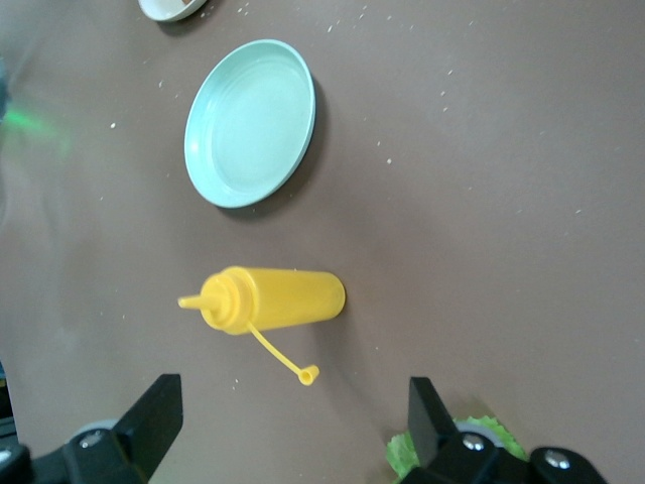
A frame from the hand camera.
point [606, 35] distance from viewpoint: 0.294m.
point [606, 35] distance from point [175, 358]: 0.548m.
nearer item, point [149, 189] vs point [510, 322]: Point [510, 322].
